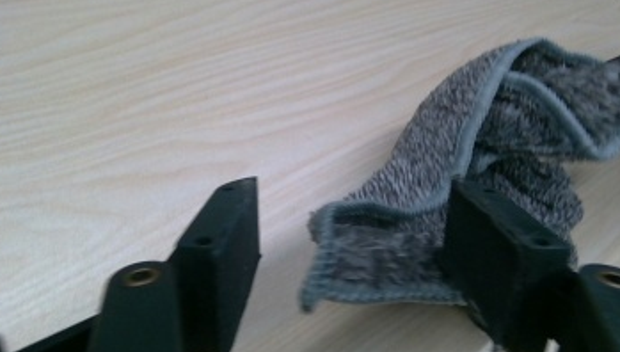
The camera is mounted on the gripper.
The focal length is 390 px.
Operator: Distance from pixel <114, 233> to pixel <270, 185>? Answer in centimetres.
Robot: 7.0cm
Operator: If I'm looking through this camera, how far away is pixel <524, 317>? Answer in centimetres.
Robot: 7.1cm
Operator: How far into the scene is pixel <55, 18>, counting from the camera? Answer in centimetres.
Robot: 23.1cm
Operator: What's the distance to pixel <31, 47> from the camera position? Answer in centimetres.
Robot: 21.3cm
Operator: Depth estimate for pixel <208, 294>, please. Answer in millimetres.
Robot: 73mm
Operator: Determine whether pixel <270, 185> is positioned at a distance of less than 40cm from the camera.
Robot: yes
